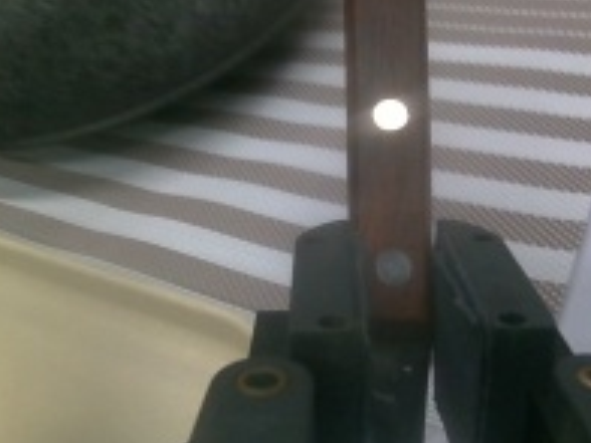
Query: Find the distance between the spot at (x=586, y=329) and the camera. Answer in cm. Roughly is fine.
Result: 16 cm
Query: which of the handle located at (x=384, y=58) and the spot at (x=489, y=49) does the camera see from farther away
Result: The spot at (x=489, y=49)
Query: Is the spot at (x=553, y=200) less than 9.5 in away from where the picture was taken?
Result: Yes
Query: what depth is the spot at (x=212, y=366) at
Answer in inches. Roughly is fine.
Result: 7 in
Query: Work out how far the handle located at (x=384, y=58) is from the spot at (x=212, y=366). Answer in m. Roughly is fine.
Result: 0.11 m
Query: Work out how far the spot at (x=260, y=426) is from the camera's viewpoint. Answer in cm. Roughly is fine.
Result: 6 cm
